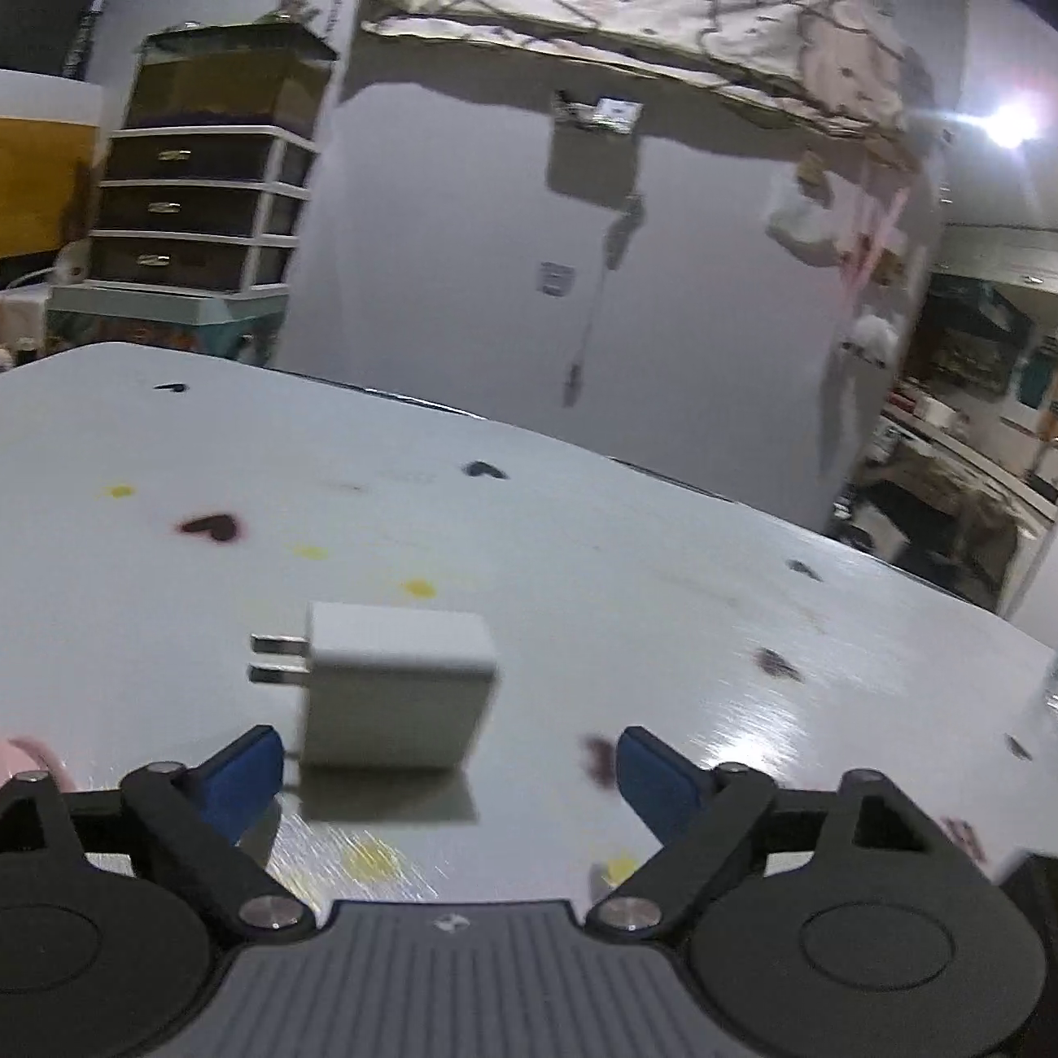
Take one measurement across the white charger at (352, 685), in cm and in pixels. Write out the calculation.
Physical span ≈ 6.6 cm
Opposite edges: (251, 680), (491, 692)
Span in pixels = √((491 - 251)² + (692 - 680)²) = 240 px
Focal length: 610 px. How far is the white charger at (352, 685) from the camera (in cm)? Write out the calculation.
Depth = focal length · physical span / span in pixels = 610 · 6.6 / 240 = 16.8 cm
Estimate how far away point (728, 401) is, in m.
0.97
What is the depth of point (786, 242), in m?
0.80
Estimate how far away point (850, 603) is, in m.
0.39
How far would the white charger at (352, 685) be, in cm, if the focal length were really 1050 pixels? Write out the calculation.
Depth = focal length · physical span / span in pixels = 1050 · 6.6 / 240 = 28.9 cm
